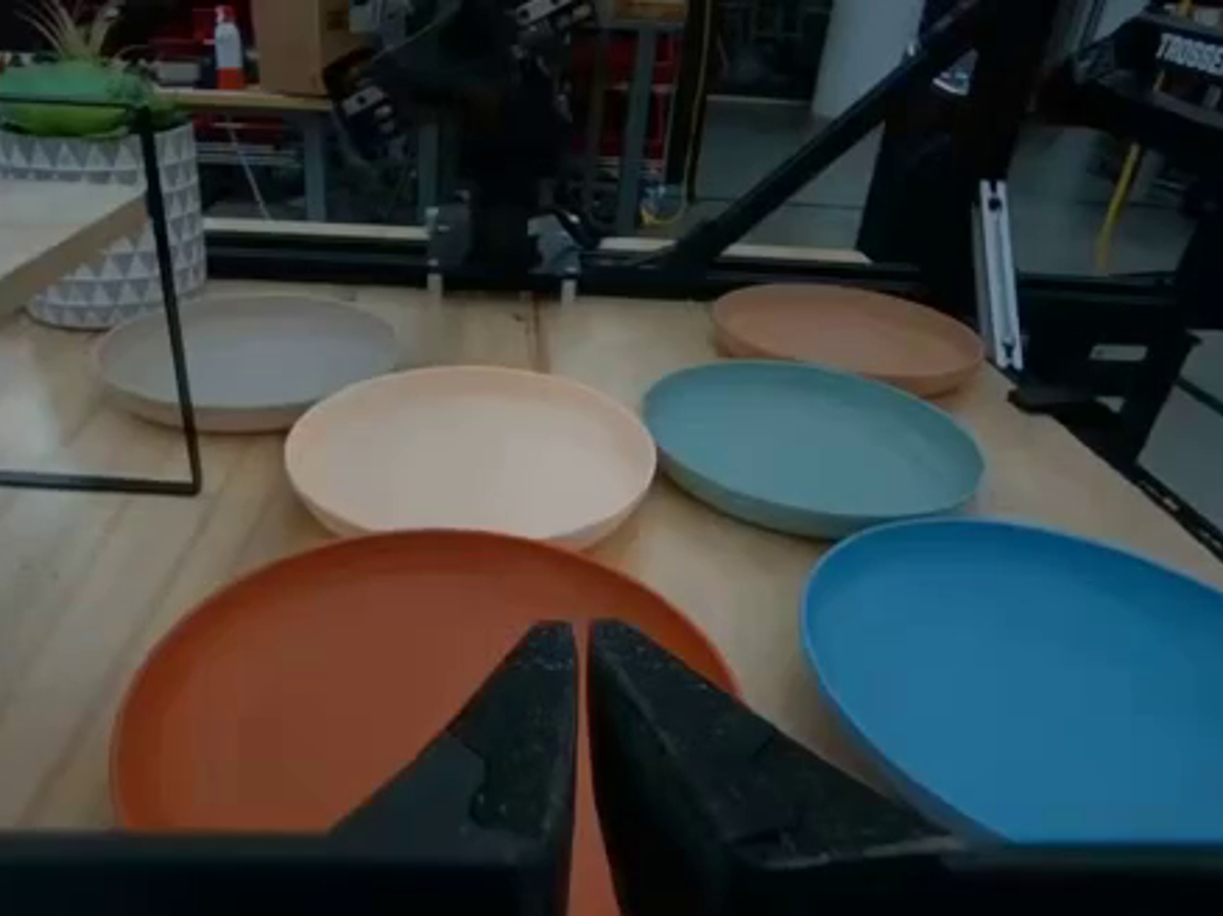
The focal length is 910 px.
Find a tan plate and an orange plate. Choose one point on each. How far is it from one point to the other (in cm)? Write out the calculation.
Tan plate: at (850, 330), depth: about 68.7 cm
Orange plate: at (297, 688), depth: about 31.9 cm
Gap across the image: about 38.9 cm
Depth gap = 68.7 - 31.9 = 36.8 cm
Distance = sqrt(gap across the image^2 + depth gap^2) = sqrt(38.9^2 + 36.8^2) = 53.5 cm
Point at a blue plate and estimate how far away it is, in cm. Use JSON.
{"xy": [1079, 702], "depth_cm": 33.7}
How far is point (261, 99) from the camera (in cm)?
233.4
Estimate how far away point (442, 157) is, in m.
0.675
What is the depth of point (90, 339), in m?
0.602
